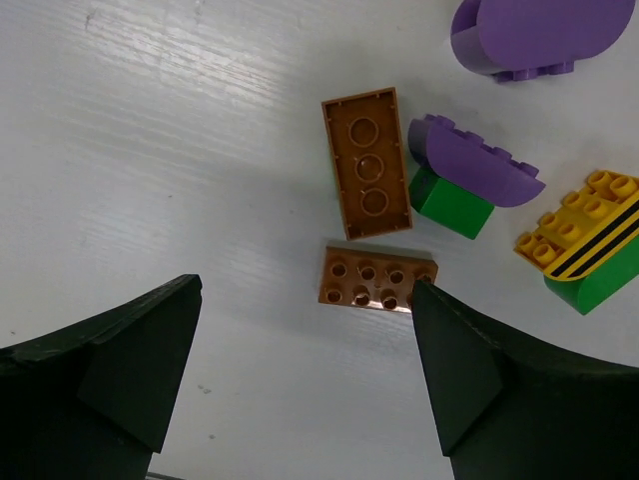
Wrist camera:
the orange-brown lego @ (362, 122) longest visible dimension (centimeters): 6
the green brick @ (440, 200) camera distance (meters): 0.18
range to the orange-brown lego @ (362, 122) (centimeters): 17
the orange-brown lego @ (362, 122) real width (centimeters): 3
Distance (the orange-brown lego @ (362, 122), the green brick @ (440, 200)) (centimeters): 5
